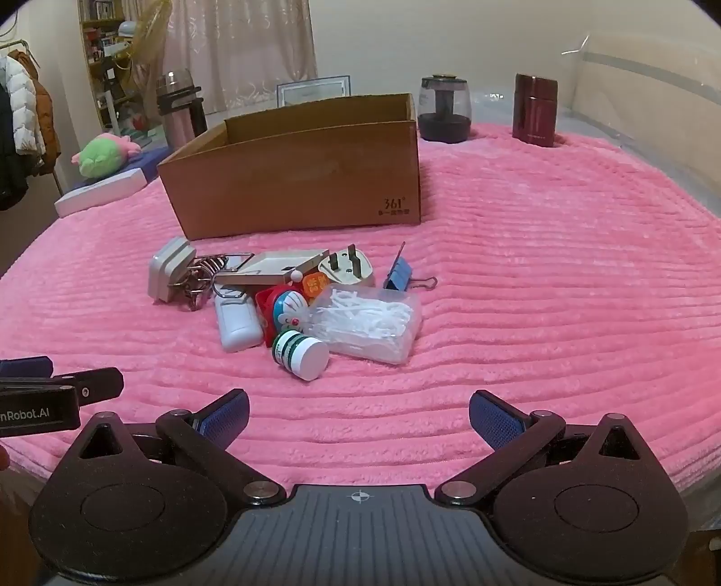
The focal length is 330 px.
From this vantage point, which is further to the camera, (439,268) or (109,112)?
(109,112)

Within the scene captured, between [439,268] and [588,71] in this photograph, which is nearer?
[439,268]

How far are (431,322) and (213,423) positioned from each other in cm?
21.2

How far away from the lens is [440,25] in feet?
3.34

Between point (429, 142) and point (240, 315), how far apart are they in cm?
58.7

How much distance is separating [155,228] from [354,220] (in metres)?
0.37

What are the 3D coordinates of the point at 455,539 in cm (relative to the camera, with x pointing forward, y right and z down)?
(4.4, 1.6, 3.7)

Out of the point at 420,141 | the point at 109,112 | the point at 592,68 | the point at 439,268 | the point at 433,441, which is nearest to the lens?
the point at 433,441

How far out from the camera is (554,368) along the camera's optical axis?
0.23 meters

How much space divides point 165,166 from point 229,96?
2.05 metres

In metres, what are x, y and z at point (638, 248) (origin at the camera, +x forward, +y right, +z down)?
(0.342, 0.388, -0.087)

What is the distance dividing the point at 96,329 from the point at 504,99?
1.48 meters

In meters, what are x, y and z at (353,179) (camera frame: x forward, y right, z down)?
(0.361, -0.006, -0.148)

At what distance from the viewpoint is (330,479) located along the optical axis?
18.8 centimetres

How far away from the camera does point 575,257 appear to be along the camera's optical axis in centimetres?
33.2

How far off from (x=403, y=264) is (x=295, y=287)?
0.351 feet

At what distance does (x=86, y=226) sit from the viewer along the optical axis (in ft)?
1.95

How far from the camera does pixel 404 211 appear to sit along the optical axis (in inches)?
15.15

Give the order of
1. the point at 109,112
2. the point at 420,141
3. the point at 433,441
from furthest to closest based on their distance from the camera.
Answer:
1. the point at 109,112
2. the point at 420,141
3. the point at 433,441

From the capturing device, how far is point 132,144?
2.432 ft

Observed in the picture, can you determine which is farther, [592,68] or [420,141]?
[592,68]

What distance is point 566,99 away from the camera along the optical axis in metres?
1.17

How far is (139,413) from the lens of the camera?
0.23 meters
